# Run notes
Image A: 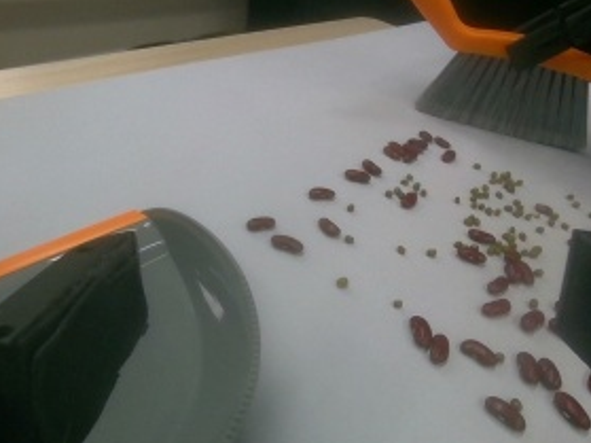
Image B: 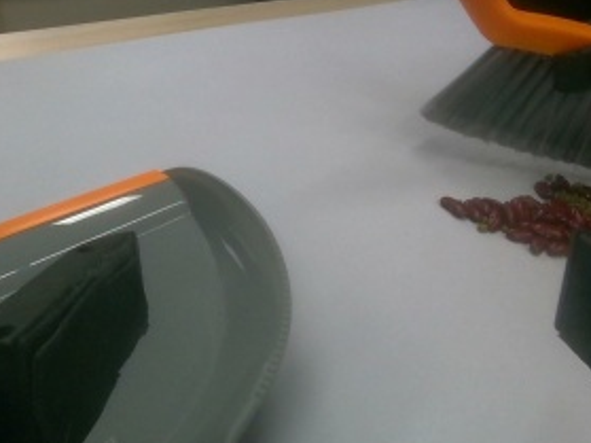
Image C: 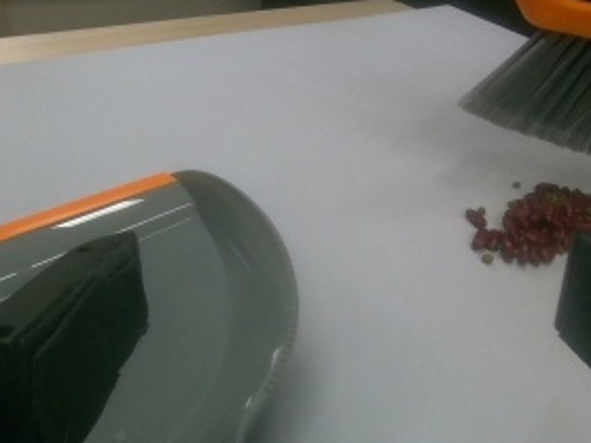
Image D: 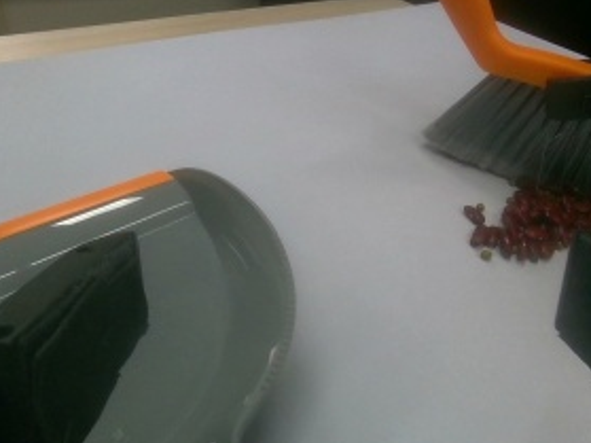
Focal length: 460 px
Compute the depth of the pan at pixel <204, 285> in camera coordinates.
0.196 metres

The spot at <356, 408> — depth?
0.165 metres

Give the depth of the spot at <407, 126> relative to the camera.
0.335 metres

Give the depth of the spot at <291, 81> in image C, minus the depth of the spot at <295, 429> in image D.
0.213 metres

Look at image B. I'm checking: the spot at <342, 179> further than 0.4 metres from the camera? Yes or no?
no

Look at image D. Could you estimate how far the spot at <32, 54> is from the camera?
0.377 metres

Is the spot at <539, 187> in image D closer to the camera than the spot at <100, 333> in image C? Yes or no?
no

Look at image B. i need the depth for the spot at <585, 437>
0.164 metres

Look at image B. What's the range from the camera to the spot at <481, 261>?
0.229 metres

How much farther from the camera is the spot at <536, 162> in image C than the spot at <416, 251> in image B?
0.098 metres

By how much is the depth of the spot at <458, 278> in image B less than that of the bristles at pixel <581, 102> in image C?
0.045 metres

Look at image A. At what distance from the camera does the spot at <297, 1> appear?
1.410 metres

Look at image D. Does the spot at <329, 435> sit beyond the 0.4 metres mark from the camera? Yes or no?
no

